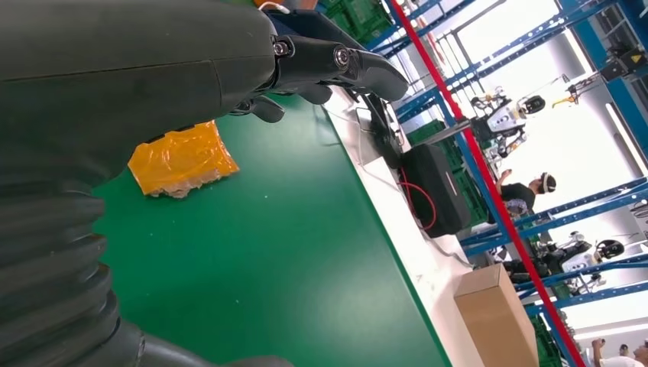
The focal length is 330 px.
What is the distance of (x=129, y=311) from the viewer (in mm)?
225

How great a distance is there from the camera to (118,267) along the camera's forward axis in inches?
9.11
